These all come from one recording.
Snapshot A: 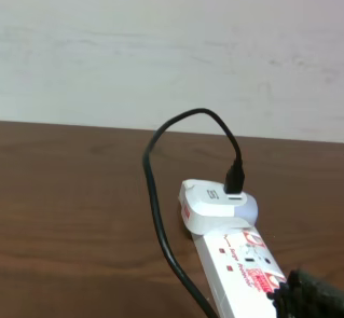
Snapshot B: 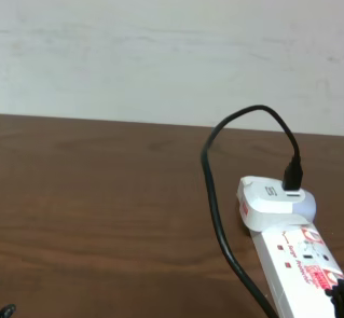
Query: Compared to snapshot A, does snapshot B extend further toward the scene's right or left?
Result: left
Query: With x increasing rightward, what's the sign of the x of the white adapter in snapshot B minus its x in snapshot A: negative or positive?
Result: positive
